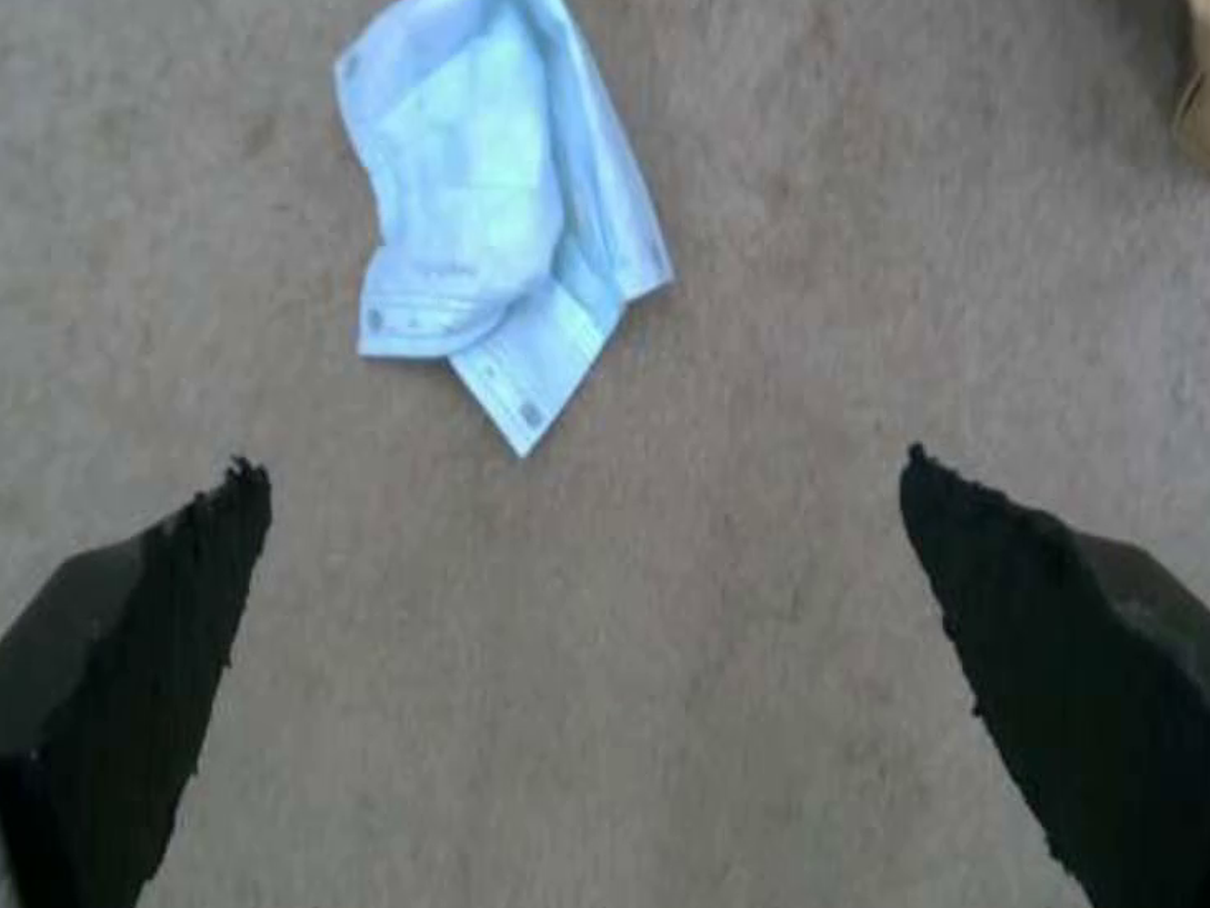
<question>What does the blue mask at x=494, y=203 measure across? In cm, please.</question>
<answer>9.7cm</answer>
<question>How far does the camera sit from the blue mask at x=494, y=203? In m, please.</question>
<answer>0.274m</answer>
